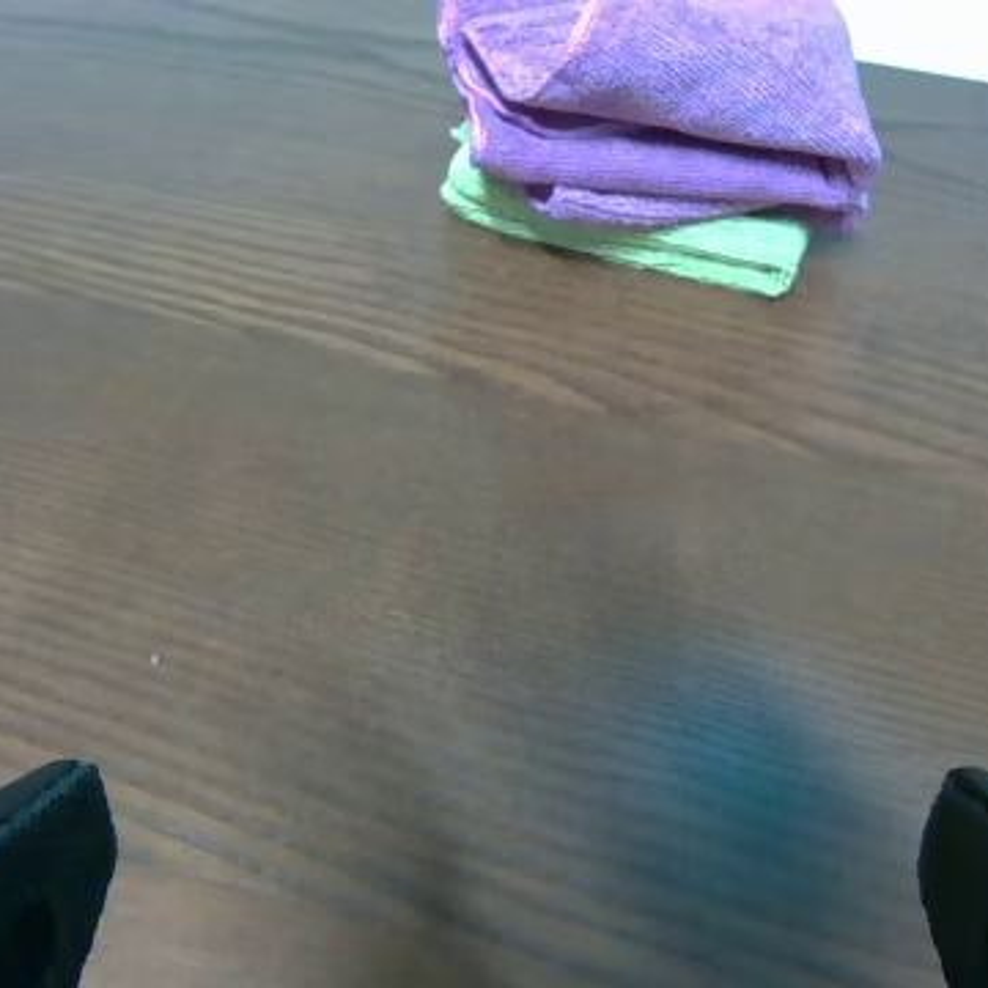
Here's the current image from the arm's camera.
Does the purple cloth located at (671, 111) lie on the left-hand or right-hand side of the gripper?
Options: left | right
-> right
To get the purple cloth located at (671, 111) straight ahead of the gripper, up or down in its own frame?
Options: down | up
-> up
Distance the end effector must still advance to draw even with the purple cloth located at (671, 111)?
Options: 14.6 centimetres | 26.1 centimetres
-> 26.1 centimetres
